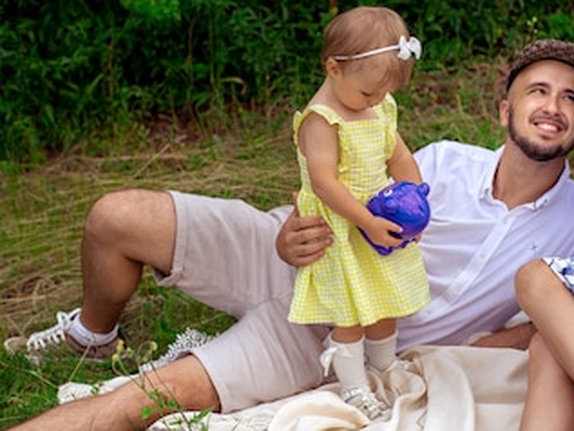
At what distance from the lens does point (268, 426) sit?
3593mm

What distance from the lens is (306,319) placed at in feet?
11.8

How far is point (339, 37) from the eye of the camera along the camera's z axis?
3.33 meters

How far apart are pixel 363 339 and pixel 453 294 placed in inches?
14.3

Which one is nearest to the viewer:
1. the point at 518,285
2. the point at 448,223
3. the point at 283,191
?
the point at 518,285

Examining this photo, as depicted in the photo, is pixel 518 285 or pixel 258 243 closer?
pixel 518 285

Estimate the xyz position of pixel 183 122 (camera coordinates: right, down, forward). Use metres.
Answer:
(-0.50, -0.45, 6.25)

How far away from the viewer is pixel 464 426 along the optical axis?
3.43 m

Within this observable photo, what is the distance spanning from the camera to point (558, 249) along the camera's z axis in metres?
3.79

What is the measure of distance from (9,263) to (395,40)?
2.29m

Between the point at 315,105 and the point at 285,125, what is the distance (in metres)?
2.56

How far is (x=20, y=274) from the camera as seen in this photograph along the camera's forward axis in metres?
4.97

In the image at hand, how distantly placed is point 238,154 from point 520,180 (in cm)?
220

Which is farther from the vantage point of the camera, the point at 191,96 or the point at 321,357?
the point at 191,96

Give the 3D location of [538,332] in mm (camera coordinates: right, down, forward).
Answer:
(659, 306, 3313)

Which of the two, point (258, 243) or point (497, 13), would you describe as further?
point (497, 13)

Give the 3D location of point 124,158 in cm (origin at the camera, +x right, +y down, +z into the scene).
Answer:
(-73, -26, 586)

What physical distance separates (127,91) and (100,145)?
0.28m

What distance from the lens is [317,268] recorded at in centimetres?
360

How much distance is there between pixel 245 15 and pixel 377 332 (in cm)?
262

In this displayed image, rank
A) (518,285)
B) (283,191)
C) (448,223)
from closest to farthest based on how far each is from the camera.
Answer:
(518,285), (448,223), (283,191)

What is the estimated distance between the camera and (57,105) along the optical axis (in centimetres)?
611

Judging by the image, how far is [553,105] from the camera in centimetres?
373
